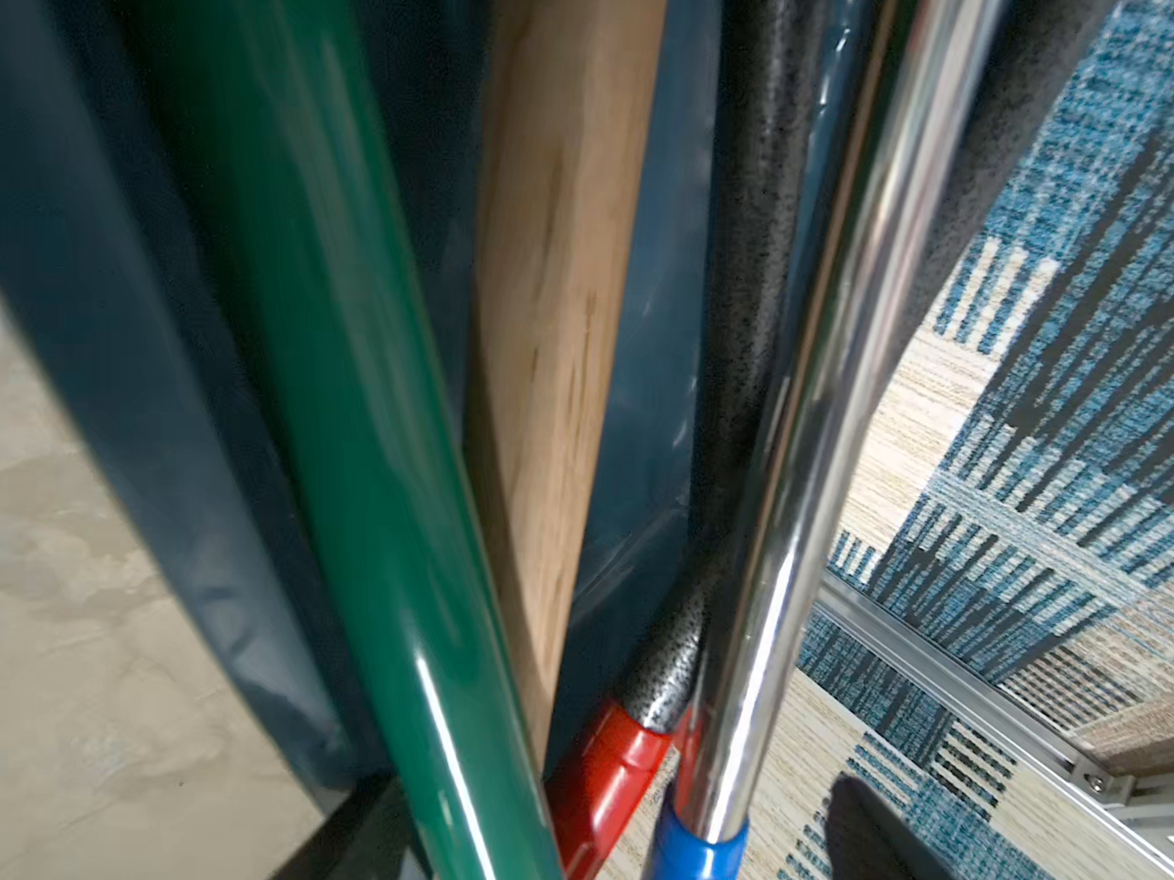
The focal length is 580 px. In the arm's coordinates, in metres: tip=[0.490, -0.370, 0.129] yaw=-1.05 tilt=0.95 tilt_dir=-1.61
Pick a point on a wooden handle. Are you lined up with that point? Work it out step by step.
Wooden handle: pixel (576, 20)
Spot straight below the gripper: (531, 715)
Error right in the image ≈ 0.063 m
Error up in the image ≈ 0.076 m
Image right, in the arm's axes = (cos(yaw), sin(yaw)) = (cos(-1.05), sin(-1.05)) = (0.498, -0.867)
Image up, in the arm's axes = (-sin(yaw), cos(yaw)) = (0.867, 0.498)
Move = error right · image right + error up · image up = 0.063 · (0.498, -0.867) + 0.076 · (0.867, 0.498) = (0.097, -0.017) m
Target = tip + move = (0.490, -0.370) + (0.097, -0.017) = (0.587, -0.387) m
Length of the move = √(0.097² + (-0.017)²) = 0.098 m
Lined up (within 0.02 m)? 0.098 ≥ 0.02, so no
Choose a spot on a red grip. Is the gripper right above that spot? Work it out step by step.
Red grip: pixel (606, 775)
Spot straight below the gripper: (531, 715)
Error right in the image ≈ 0.011 m
Error up in the image ≈ -0.070 m
Image right, in the arm's axes = (cos(yaw), sin(yaw)) = (cos(-1.05), sin(-1.05)) = (0.498, -0.867)
Image up, in the arm's axes = (-sin(yaw), cos(yaw)) = (0.867, 0.498)
Move = error right · image right + error up · image up = 0.011 · (0.498, -0.867) + (-0.070) · (0.867, 0.498) = (-0.055, -0.044) m
Target = tip + move = (0.490, -0.370) + (-0.055, -0.044) = (0.435, -0.414) m
Length of the move = √((-0.055)² + (-0.044)²) = 0.070 m
Lined up (within 0.02 m)? 0.070 ≥ 0.02, so no
